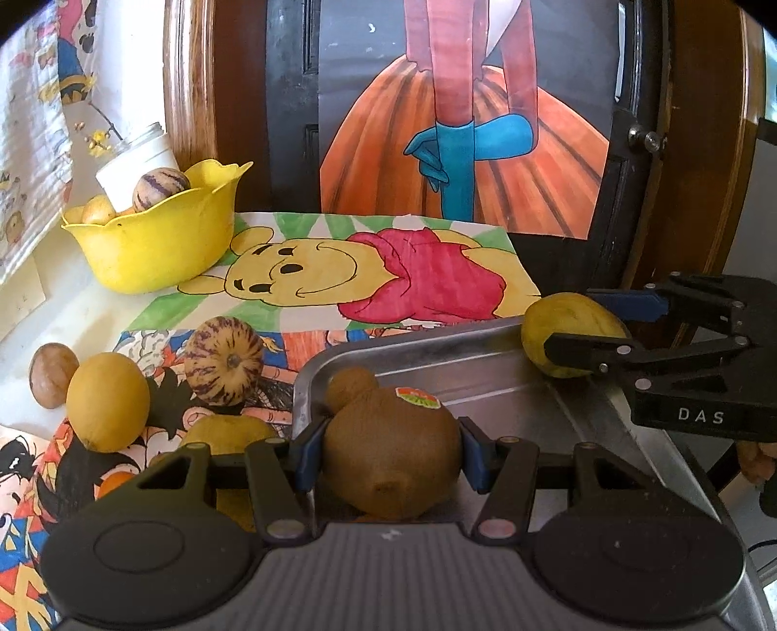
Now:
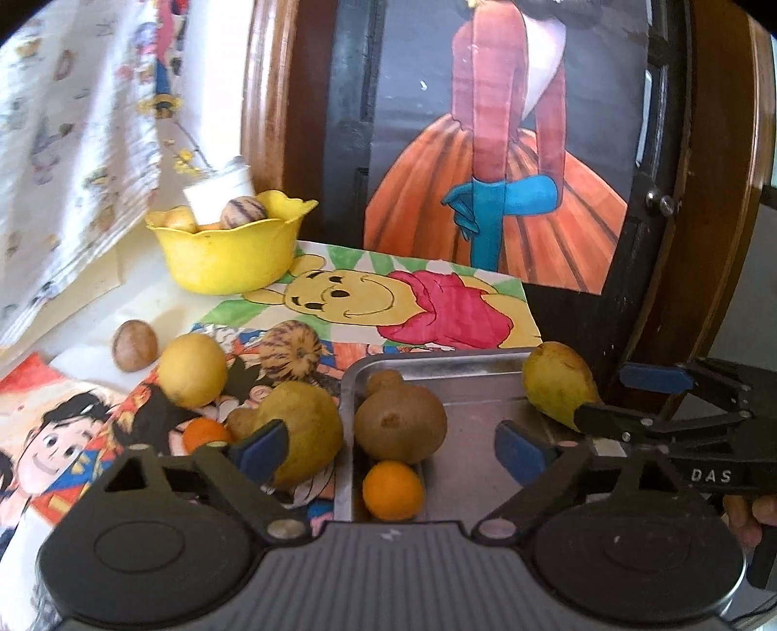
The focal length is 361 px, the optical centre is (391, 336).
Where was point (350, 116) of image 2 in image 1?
[291, 70]
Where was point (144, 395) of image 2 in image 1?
[66, 438]
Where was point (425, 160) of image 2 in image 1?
[380, 108]
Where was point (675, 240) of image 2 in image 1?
[663, 178]
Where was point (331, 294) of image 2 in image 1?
[281, 270]
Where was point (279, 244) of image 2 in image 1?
[209, 219]
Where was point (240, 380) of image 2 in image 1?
[171, 402]
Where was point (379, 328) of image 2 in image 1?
[341, 306]
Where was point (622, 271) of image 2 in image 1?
[608, 213]
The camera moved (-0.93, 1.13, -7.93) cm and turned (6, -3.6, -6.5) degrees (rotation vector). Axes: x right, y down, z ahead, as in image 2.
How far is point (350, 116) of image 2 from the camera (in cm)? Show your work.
Same point in image 1: (291, 70)
Lens distortion: too large to triangulate
Depth ≈ 63.0 cm
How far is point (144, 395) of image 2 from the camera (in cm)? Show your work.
Same point in image 1: (66, 438)
Lens distortion: too large to triangulate
Depth ≈ 24.5 cm
